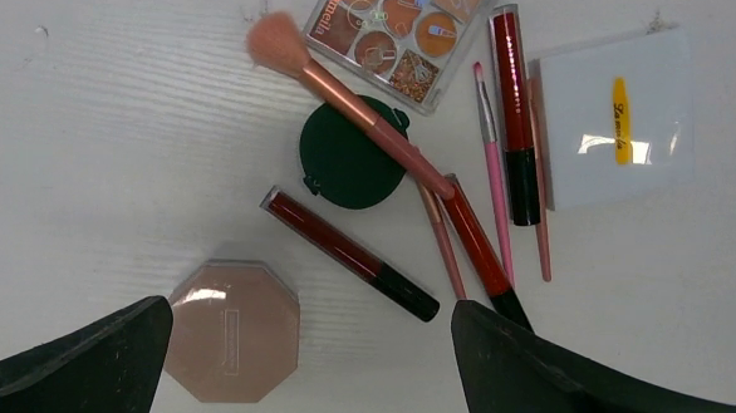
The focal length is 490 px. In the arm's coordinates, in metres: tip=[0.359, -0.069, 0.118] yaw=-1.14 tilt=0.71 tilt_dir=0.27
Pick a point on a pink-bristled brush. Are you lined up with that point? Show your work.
Pink-bristled brush: pixel (276, 47)
Going straight down, the gripper lands at: (291, 251)
Error right in the image ≈ -0.007 m
Error up in the image ≈ 0.093 m
Image right, in the arm's axes = (cos(yaw), sin(yaw)) = (cos(-1.14), sin(-1.14)) = (0.418, -0.909)
Image up, in the arm's axes = (-sin(yaw), cos(yaw)) = (0.909, 0.418)
Move = error right × image right + error up × image up = -0.007 × (0.418, -0.909) + 0.093 × (0.909, 0.418) = (0.082, 0.045) m
Goal = tip + move = (0.359, -0.069) + (0.082, 0.045) = (0.441, -0.024) m
Length of the move = √(0.082² + 0.045²) = 0.094 m
Lined up (within 0.02 m)? 0.094 ≥ 0.02, so no
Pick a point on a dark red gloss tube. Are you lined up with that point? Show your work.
Dark red gloss tube: pixel (379, 275)
Going straight down, the gripper lands at: (291, 251)
Error right in the image ≈ 0.042 m
Error up in the image ≈ -0.011 m
Image right, in the arm's axes = (cos(yaw), sin(yaw)) = (cos(-1.14), sin(-1.14)) = (0.418, -0.909)
Image up, in the arm's axes = (-sin(yaw), cos(yaw)) = (0.909, 0.418)
Move = error right × image right + error up × image up = 0.042 × (0.418, -0.909) + (-0.011) × (0.909, 0.418) = (0.008, -0.043) m
Goal = tip + move = (0.359, -0.069) + (0.008, -0.043) = (0.367, -0.112) m
Length of the move = √(0.008² + (-0.043)²) = 0.044 m
Lined up (within 0.02 m)? 0.044 ≥ 0.02, so no
